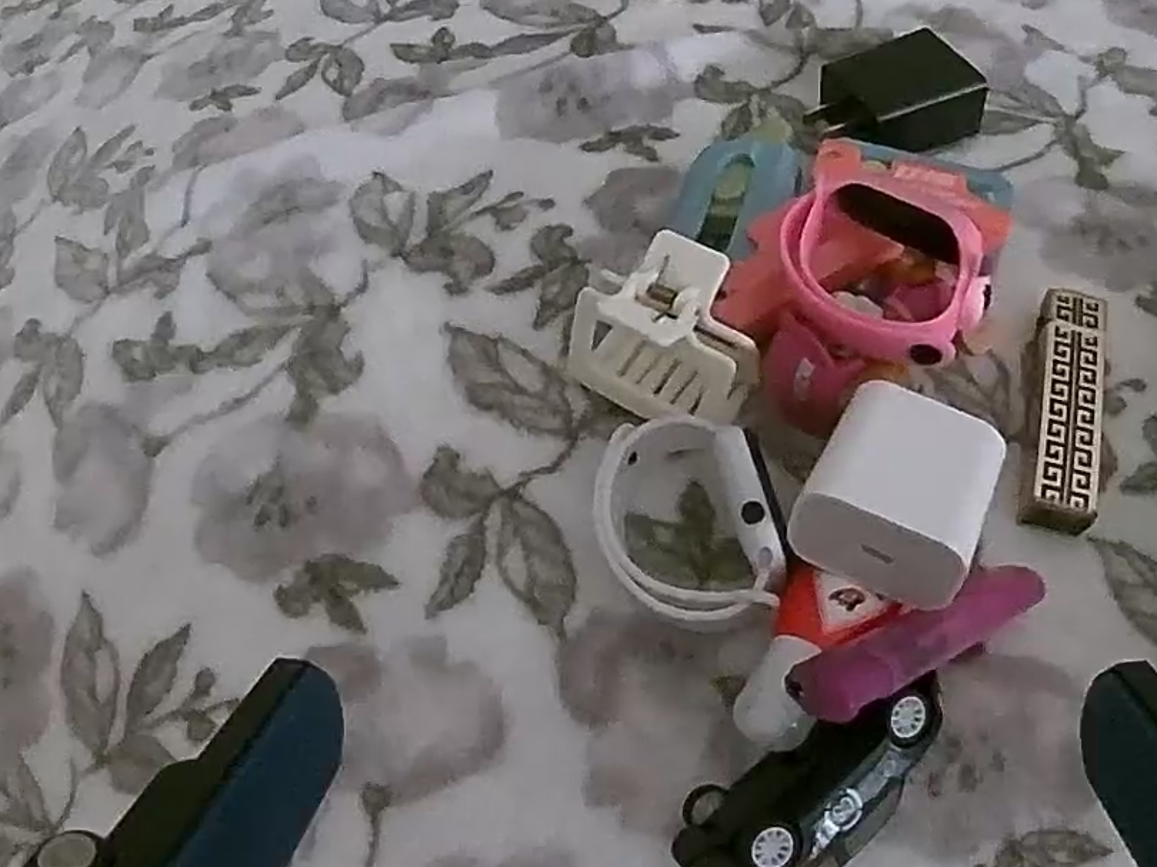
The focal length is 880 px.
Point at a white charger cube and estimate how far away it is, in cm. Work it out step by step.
Pixel: (896, 496)
Edges: (861, 584), (939, 403)
Size in pixels = sqrt((939 - 861)^2 + (584 - 403)^2) = 197 px
Actual size: about 4.8 cm
Distance from the camera = focal length * actual size / size in pixels = 880 * 4.8 / 197 = 21.4 cm
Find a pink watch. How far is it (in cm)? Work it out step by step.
Pixel: (896, 212)
Edges: (779, 255), (990, 285)
Size in pixels = sqrt((990 - 779)^2 + (285 - 255)^2) = 213 px
Actual size: about 5.9 cm
Distance from the camera = focal length * actual size / size in pixels = 880 * 5.9 / 213 = 24.4 cm
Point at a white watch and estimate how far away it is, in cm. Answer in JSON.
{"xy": [737, 476], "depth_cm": 21.9}
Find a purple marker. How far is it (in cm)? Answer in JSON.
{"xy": [849, 676], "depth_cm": 18.2}
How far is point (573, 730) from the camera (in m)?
0.216
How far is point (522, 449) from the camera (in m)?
0.260
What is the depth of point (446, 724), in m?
0.216
